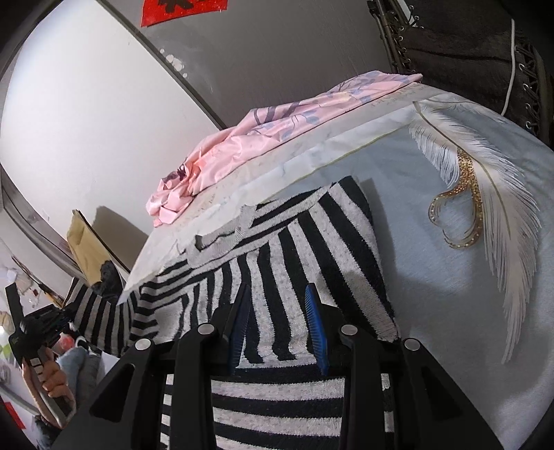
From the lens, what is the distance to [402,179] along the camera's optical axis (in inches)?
7.77

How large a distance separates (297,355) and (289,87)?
2.638 ft

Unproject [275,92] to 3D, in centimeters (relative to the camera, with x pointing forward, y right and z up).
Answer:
(65.5, -1.1, 52.5)

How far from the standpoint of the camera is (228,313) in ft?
0.301

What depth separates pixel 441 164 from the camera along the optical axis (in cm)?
17.3

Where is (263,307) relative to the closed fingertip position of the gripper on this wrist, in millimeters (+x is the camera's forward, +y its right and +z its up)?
(52, -14, -27)

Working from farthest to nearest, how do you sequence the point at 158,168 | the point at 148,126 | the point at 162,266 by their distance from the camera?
the point at 158,168 > the point at 148,126 > the point at 162,266

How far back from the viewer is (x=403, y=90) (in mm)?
316

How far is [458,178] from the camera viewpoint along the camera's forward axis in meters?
0.151

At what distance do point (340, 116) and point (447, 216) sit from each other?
34.6 cm

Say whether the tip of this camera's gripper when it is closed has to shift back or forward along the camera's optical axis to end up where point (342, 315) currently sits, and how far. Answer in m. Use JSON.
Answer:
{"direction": "back", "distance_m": 0.039}

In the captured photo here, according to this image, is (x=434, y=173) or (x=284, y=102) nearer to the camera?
(x=434, y=173)

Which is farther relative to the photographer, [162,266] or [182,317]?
[162,266]

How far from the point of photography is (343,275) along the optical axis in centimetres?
14.9

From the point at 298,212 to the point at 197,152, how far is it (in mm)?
509

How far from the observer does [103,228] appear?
3.459ft

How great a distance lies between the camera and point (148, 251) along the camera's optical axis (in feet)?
2.049

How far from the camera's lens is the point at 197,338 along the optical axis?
2.78 inches

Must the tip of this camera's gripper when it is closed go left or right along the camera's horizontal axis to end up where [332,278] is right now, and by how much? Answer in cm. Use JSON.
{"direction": "right", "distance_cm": 3.9}

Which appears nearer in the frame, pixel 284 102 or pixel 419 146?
pixel 419 146

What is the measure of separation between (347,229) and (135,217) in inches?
47.92

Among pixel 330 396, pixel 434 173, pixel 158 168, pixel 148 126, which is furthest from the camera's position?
pixel 158 168

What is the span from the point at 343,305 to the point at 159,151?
0.937 m

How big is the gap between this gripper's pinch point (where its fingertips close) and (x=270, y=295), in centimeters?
5.9

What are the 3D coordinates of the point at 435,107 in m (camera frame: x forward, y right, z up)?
(0.225, 0.250, 0.205)

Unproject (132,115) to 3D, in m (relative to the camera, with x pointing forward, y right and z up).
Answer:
(0.631, -0.610, 0.504)
